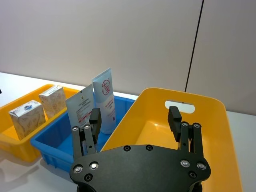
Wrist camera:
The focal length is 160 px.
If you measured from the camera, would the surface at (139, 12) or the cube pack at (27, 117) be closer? The cube pack at (27, 117)
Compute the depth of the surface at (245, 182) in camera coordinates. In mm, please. Roughly 321 millimetres
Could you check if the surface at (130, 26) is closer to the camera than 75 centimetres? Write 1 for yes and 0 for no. 1
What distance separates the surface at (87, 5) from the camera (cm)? Roughly 49.6 centimetres
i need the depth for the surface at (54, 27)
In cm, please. Roughly 57.6 centimetres
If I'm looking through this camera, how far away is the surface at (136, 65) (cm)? Roughly 56.8 centimetres
